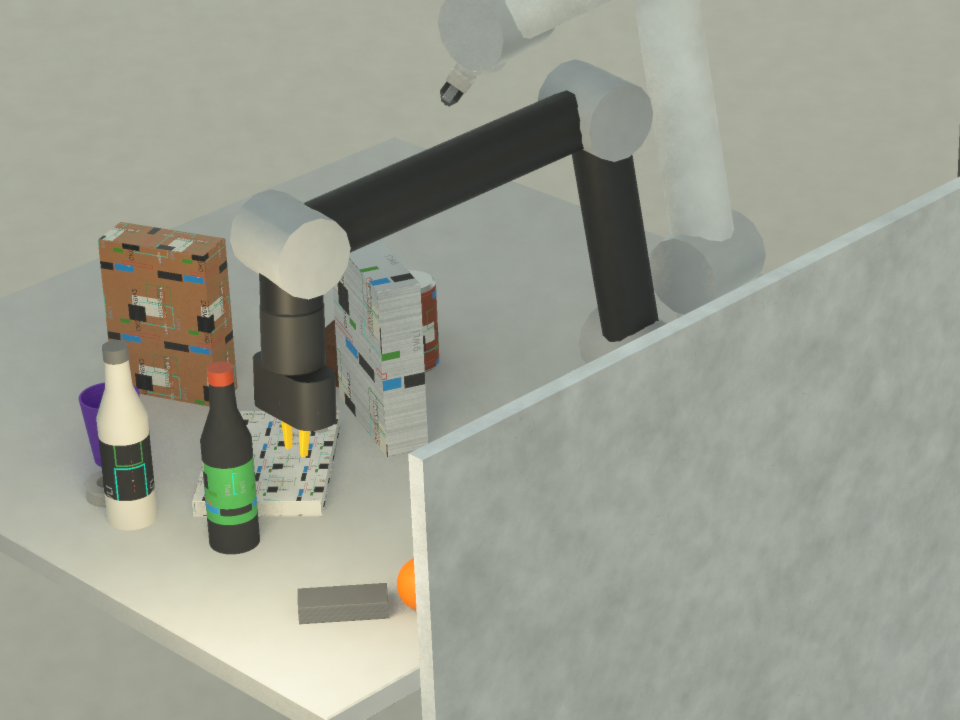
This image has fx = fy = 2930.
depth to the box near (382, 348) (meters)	3.56
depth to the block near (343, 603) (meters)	3.28
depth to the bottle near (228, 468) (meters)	3.38
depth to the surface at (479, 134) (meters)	3.33
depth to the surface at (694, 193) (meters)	3.63
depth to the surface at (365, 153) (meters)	4.47
